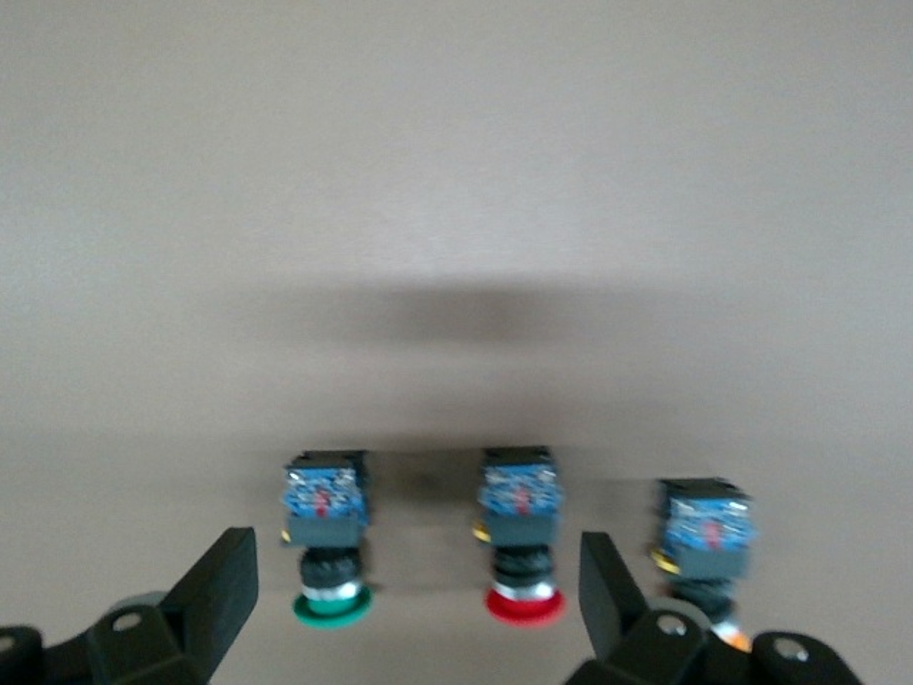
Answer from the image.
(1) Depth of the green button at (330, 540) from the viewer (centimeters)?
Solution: 25.8 cm
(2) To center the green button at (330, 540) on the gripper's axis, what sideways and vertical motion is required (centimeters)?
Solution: left by 4.9 cm; down by 4.2 cm
